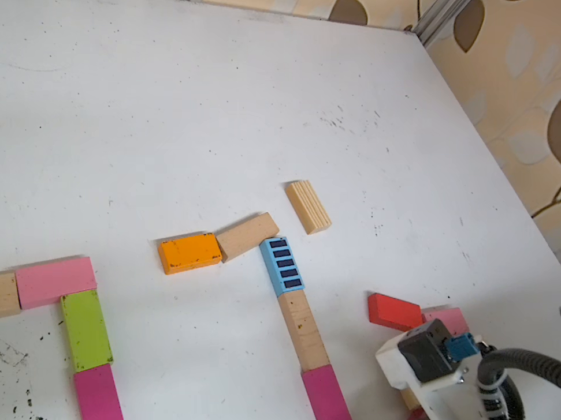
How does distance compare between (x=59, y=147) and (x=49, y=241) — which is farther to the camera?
(x=59, y=147)

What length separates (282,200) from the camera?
47.1cm

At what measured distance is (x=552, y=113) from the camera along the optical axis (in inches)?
29.64

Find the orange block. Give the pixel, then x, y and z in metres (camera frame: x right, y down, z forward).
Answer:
(189,253), at (-0.089, 0.039, 0.359)

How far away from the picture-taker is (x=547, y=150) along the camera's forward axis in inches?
29.89

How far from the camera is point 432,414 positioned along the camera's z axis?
283 millimetres

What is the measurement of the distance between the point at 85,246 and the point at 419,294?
1.270 feet

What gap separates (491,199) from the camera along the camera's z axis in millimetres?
683

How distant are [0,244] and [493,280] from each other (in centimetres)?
59.8

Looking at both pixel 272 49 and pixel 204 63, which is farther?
pixel 272 49

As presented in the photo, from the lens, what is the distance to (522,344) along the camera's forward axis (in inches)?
21.24

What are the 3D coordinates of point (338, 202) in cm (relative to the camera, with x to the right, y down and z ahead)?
(6.8, -0.6, 51.5)

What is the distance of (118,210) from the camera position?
360mm

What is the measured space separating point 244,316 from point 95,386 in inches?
5.95

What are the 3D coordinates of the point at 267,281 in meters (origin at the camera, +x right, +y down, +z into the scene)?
(-0.016, 0.071, 0.402)

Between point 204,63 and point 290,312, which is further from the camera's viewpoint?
point 204,63

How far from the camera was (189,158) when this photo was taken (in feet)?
1.433

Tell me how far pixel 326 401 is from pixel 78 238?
268mm
